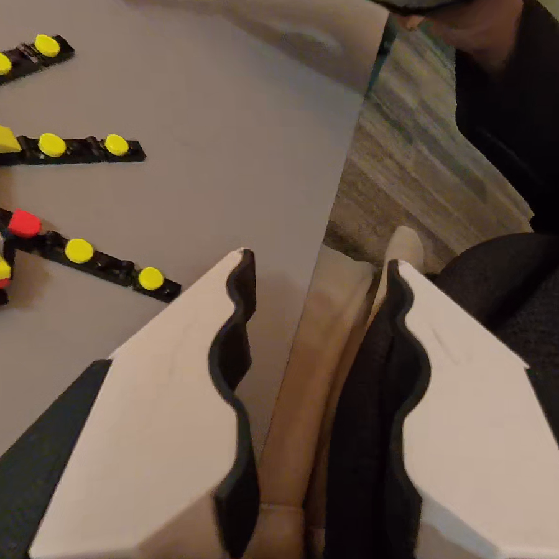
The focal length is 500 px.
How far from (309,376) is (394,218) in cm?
156.8

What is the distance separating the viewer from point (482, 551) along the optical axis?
5.9cm

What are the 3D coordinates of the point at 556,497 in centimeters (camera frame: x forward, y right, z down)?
(6.4, 3.9, 3.0)

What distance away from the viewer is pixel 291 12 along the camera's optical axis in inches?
14.19

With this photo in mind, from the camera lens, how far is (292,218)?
0.840 feet

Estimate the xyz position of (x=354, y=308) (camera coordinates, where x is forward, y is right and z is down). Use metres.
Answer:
(0.276, 0.045, 0.017)

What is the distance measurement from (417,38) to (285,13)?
2874 mm

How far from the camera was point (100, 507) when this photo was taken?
0.227ft

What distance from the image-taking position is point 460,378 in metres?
0.09

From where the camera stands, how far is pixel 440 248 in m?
1.83

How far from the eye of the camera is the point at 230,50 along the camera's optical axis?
0.29 m

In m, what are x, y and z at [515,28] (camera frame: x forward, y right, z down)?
(0.335, 0.164, -0.169)

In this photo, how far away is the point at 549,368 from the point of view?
21.3 cm

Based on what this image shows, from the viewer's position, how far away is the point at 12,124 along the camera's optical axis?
0.19m
